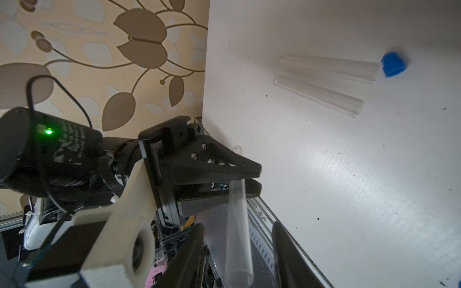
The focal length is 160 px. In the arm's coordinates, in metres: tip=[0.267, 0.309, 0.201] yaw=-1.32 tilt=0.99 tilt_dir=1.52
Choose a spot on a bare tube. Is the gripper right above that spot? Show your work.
Bare tube: pixel (346, 104)
Where the gripper would land: (363, 166)
Offset right in the picture ≈ -0.028 m
Offset up in the picture ≈ 0.070 m
Picture right, in the arm's axes = (cos(yaw), sin(yaw)) = (cos(-1.32), sin(-1.32)) = (0.248, -0.969)
Picture up, in the arm's axes = (-sin(yaw), cos(yaw)) = (0.969, 0.248)
Move = offset right × picture right + offset up × picture up = -0.028 × (0.248, -0.969) + 0.070 × (0.969, 0.248) = (0.061, 0.044) m
New position = tip + move = (0.267, 0.309) + (0.061, 0.044) = (0.328, 0.353) m
Length of the move = √(0.061² + 0.044²) = 0.075 m
Lined up (within 0.02 m)? 0.075 ≥ 0.02, so no
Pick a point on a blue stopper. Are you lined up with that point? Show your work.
Blue stopper: pixel (394, 66)
Where the gripper would land: (363, 166)
Offset right in the picture ≈ 0.013 m
Offset up in the picture ≈ 0.105 m
Picture right, in the arm's axes = (cos(yaw), sin(yaw)) = (cos(-1.32), sin(-1.32)) = (0.248, -0.969)
Picture up, in the arm's axes = (-sin(yaw), cos(yaw)) = (0.969, 0.248)
Move = offset right × picture right + offset up × picture up = 0.013 × (0.248, -0.969) + 0.105 × (0.969, 0.248) = (0.105, 0.013) m
New position = tip + move = (0.267, 0.309) + (0.105, 0.013) = (0.372, 0.322) m
Length of the move = √(0.105² + 0.013²) = 0.106 m
Lined up (within 0.02 m)? 0.106 ≥ 0.02, so no
